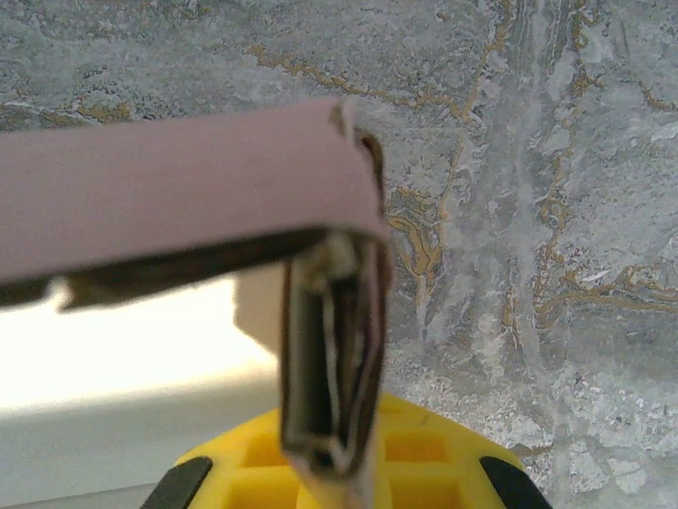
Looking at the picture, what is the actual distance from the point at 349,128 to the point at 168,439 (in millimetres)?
122

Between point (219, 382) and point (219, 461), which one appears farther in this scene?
point (219, 382)

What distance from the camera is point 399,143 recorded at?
0.138 meters

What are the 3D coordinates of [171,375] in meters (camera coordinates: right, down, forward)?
(-0.058, 0.041, 0.140)

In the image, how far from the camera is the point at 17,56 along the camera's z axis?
126 millimetres

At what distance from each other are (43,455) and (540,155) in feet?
0.647

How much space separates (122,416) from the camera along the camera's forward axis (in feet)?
0.457

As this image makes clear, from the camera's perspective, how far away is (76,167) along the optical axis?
5.14 inches

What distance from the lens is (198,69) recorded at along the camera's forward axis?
13.1 cm

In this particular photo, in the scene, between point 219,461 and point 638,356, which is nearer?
point 219,461

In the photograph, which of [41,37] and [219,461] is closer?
[219,461]

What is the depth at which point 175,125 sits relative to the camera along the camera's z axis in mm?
131

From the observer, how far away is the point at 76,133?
0.423ft

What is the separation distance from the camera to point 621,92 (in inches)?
5.69

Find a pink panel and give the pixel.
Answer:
[180,180]

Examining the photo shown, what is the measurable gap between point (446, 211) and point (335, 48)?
65mm

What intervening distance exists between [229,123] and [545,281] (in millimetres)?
120

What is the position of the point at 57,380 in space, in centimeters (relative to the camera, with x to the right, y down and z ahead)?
(-9.4, 4.2, 13.6)
